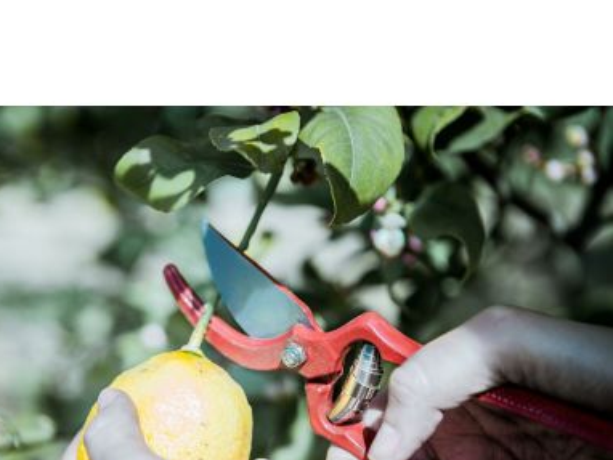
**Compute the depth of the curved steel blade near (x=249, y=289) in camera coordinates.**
Its depth is about 64.5 cm.

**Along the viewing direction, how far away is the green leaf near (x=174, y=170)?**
About 63.7 cm from the camera.

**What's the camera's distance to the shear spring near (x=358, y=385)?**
Looks like 61.6 cm.

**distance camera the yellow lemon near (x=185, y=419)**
Approximately 58.0 cm.

